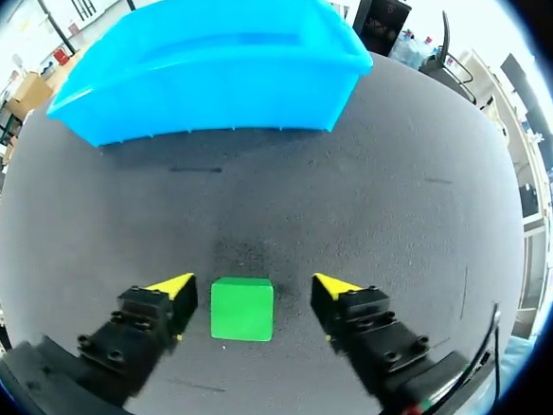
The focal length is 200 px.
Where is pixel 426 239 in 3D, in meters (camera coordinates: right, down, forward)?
(0.119, 0.025, 0.124)

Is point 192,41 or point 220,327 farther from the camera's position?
point 192,41

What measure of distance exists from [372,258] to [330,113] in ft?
0.325

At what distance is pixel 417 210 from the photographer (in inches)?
5.07

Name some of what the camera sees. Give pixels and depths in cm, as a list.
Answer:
- green cube (240, 308): 8.1 cm
- box (208, 71): 8.0 cm

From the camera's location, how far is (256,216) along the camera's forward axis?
0.120 meters

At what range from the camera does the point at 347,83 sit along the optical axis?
91 millimetres

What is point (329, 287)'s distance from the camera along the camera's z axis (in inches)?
3.62

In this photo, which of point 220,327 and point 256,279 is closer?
point 220,327

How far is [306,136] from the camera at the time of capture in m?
0.136

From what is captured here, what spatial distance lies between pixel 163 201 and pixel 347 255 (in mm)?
124

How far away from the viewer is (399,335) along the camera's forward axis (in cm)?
5.6

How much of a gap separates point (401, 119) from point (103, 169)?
0.887ft

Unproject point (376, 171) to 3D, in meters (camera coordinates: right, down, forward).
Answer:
(0.074, -0.027, 0.133)

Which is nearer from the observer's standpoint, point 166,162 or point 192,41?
point 166,162

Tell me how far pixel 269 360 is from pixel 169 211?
117 millimetres

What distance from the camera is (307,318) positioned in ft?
0.353

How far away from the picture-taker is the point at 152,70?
0.225 ft
